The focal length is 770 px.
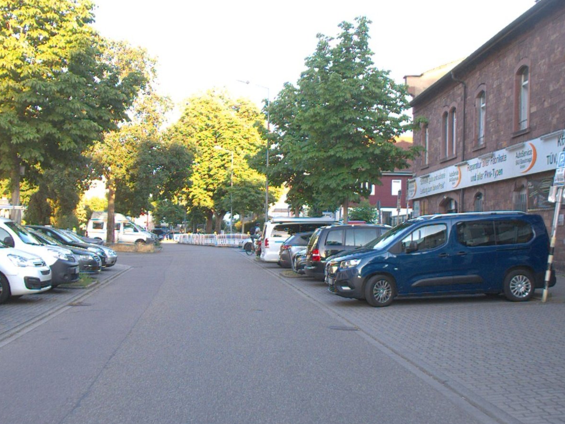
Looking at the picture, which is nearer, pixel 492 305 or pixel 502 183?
pixel 492 305

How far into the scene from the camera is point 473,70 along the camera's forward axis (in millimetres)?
31340

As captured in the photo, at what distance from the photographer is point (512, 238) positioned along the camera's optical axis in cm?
1633

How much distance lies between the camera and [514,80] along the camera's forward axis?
87.4 ft

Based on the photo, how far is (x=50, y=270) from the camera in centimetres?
1624

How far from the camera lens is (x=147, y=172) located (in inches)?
1875

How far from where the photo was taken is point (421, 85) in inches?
1635

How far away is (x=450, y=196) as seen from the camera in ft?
112

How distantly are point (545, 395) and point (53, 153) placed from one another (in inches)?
686

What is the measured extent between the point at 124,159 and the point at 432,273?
3472 centimetres

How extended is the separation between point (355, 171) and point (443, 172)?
9.78 m

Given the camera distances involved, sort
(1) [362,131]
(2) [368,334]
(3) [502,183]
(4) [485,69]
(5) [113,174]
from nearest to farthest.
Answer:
(2) [368,334], (1) [362,131], (3) [502,183], (4) [485,69], (5) [113,174]

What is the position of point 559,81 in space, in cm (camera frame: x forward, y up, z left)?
(2301, 365, -813)

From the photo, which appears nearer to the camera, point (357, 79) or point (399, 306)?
point (399, 306)

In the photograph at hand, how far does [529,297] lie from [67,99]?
45.1 feet

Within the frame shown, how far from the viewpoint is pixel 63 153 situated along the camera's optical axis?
21912mm

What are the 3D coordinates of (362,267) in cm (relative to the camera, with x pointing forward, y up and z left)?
(1589, -108, -165)

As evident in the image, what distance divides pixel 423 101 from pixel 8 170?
24553 mm

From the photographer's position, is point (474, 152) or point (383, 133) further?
point (474, 152)

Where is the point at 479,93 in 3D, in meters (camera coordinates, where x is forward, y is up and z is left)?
(30.56, 4.40, -7.70)

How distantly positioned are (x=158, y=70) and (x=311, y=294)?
33.8 m

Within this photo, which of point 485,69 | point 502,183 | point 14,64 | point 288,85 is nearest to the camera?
point 14,64

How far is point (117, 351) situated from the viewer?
9893 millimetres
